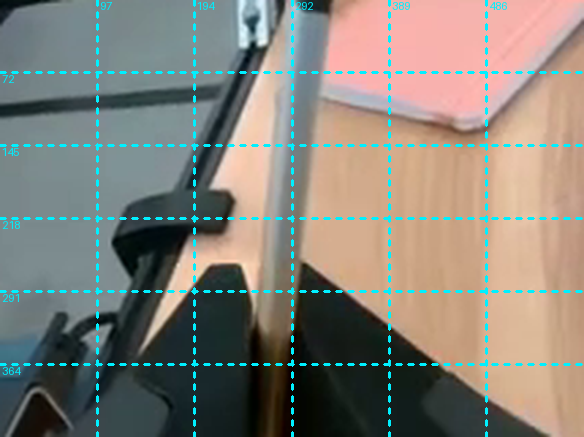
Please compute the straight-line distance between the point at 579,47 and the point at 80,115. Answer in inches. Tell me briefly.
roughly 80.5 inches

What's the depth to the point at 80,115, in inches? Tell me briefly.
Around 92.6 inches.

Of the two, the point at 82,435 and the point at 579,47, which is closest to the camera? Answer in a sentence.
I'd say the point at 82,435.

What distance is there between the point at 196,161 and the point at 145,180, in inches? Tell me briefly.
Approximately 63.1 inches.

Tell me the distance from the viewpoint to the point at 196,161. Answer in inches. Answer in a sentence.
It's 18.2 inches away.

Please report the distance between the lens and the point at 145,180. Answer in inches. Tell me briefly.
Depth: 80.1 inches.

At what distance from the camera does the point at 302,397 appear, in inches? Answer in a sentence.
I'd say 3.3 inches.

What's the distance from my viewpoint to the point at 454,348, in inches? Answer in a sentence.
The camera is 13.1 inches from the point at 454,348.

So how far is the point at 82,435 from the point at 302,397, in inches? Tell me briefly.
roughly 1.0 inches

